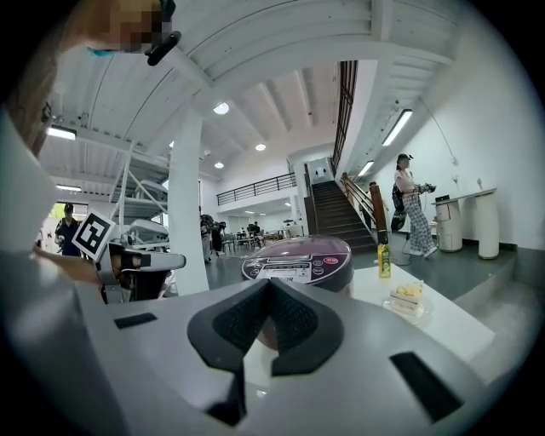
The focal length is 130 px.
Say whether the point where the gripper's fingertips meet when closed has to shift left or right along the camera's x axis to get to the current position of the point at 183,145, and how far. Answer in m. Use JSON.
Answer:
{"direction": "left", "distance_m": 0.963}

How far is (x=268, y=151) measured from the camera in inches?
294.66

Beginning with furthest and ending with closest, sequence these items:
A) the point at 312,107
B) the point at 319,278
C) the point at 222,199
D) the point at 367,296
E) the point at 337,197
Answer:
the point at 222,199 → the point at 312,107 → the point at 337,197 → the point at 367,296 → the point at 319,278

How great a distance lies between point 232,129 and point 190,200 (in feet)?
21.363

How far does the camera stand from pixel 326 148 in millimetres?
6655

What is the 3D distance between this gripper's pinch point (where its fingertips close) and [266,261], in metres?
0.147

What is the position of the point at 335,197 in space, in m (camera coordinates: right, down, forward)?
(2.384, -0.651, 4.441)

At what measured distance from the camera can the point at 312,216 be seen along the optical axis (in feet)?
8.347

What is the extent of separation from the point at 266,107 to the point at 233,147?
10.461 ft

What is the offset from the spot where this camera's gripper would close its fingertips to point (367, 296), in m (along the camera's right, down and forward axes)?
(0.340, 0.229, 0.234)

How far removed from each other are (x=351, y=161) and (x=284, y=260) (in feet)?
13.632

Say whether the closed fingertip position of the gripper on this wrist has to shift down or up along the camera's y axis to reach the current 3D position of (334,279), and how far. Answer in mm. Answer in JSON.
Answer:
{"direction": "down", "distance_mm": 46}

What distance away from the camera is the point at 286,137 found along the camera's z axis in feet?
23.190

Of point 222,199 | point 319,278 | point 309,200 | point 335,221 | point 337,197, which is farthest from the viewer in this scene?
point 222,199

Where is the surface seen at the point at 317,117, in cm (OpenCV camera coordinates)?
(251.2, -536.4, 584.8)

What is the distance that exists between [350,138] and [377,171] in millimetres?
2131

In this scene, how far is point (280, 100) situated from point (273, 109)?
57.5cm

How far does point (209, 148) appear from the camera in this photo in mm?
6734

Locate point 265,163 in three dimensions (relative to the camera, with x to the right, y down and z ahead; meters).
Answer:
(-0.378, -3.166, 7.552)

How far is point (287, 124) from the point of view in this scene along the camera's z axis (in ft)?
21.130

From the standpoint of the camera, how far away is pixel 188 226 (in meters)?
1.135

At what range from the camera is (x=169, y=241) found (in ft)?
3.438

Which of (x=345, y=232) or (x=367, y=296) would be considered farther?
(x=345, y=232)

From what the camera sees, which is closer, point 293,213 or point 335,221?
point 335,221

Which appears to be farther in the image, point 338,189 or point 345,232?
point 338,189

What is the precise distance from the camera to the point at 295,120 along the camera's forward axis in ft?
20.169

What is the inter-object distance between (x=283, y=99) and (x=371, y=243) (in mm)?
6633
